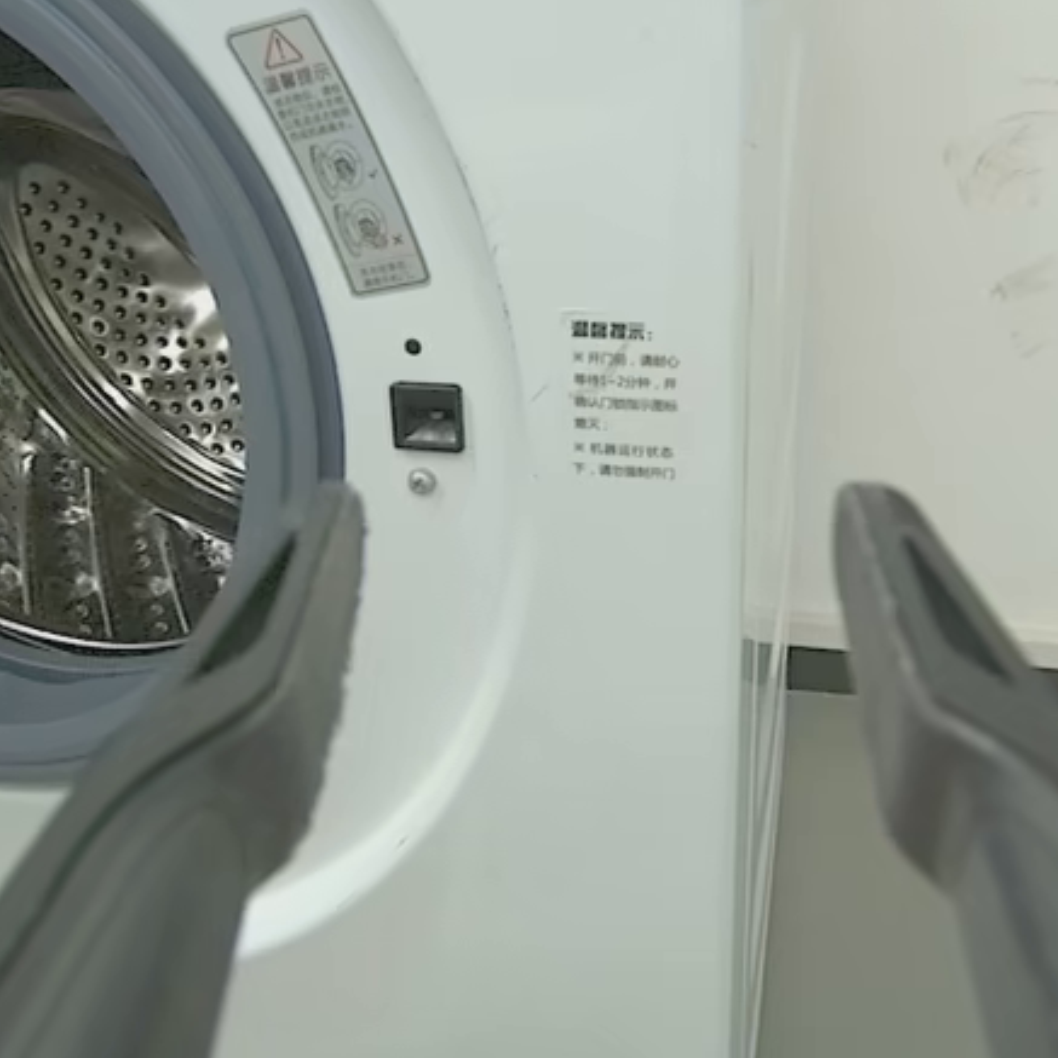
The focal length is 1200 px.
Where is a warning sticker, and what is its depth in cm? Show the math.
Location: (279, 49)
Edge pixels: (267, 22), (399, 286)
Size in pixels = √((399 - 267)² + (286 - 22)²) = 295 px
Physical size ≈ 8.2 cm
Depth = focal length · physical size / size in pixels = 1200 · 8.2 / 295 = 33.4 cm
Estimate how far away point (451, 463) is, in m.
0.374
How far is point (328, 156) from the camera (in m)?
0.345
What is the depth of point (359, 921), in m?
0.434
